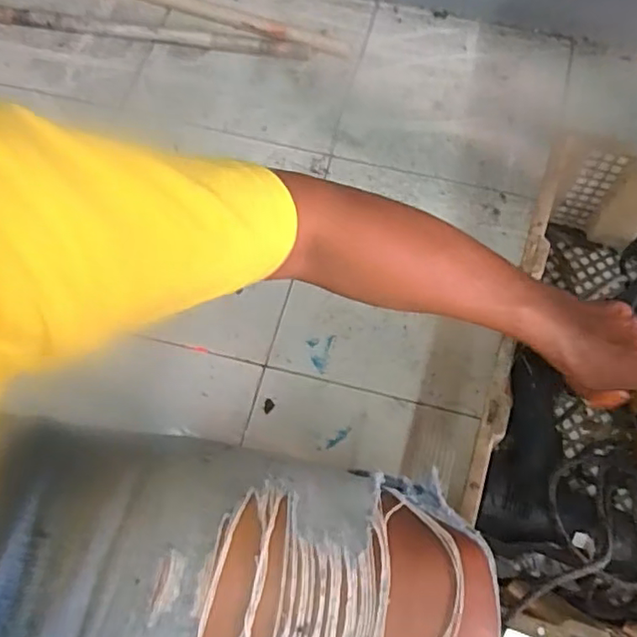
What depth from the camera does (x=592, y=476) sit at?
635mm

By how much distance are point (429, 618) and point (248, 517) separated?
0.414 feet

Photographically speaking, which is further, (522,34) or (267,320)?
(522,34)

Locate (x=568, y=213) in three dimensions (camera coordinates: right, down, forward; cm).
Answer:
(31.8, -13.3, 71.3)

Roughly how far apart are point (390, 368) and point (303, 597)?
1.186ft

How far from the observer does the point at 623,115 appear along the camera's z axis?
76.8 cm

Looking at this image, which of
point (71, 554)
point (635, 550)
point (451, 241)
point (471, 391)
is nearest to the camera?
point (71, 554)

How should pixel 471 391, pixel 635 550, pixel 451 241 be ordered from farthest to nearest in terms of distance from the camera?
pixel 471 391, pixel 635 550, pixel 451 241

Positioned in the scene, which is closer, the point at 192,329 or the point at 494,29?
the point at 192,329

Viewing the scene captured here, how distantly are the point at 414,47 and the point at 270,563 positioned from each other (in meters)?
0.733

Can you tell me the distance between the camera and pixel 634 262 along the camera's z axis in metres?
0.699

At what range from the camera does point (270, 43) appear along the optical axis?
84.7cm

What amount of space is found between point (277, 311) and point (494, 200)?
319 mm

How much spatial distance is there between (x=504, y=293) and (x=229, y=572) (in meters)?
0.254

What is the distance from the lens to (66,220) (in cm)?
24.2

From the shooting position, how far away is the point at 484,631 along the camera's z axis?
1.250 feet

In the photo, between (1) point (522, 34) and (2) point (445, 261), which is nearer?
(2) point (445, 261)

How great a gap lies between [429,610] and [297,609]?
0.264ft

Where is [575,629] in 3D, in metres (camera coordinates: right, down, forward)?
(0.202, 0.242, 0.457)

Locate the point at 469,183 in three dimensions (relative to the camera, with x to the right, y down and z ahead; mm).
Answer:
(204, -182, 767)

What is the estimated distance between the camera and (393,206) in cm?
40.6

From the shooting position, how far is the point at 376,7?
848mm

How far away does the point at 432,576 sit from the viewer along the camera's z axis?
0.374m
